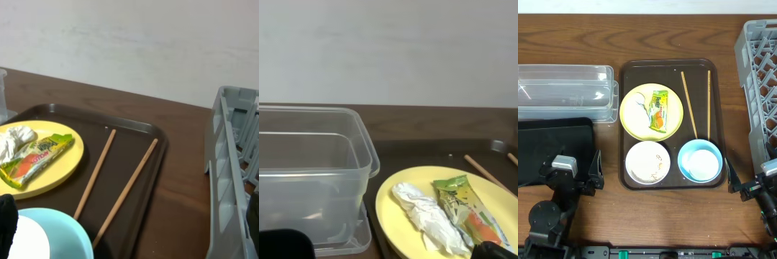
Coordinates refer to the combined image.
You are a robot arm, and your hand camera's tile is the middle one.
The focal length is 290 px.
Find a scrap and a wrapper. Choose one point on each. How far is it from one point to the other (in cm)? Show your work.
Scrap: at (426, 217), depth ≈ 30.7 cm
Wrapper: at (466, 209), depth ≈ 33.3 cm
Offset across the image ≈ 5.4 cm
Depth offset = 33.3 - 30.7 = 2.6 cm
Distance = √(offset across the image² + depth offset²) = √(5.4² + 2.6²) = 6.0 cm
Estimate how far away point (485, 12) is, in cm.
55.8
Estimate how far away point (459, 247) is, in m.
0.280
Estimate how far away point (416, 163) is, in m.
0.439
